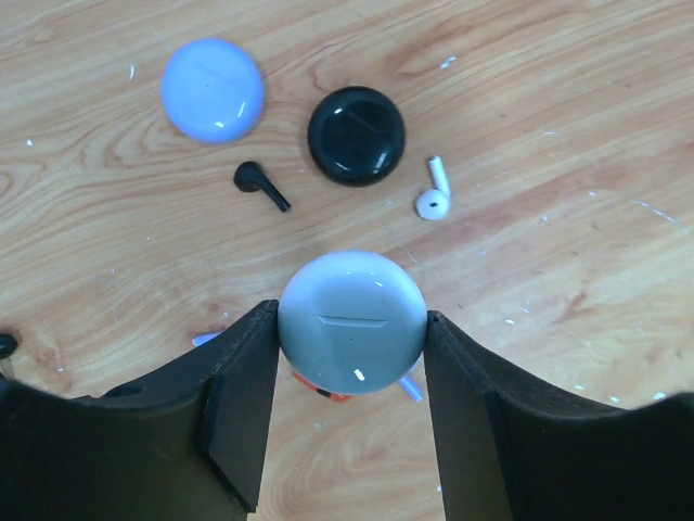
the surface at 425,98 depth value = 224 millimetres
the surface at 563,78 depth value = 226 millimetres
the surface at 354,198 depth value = 224 millimetres
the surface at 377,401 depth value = 229 millimetres
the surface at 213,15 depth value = 218 millimetres
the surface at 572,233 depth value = 229 millimetres
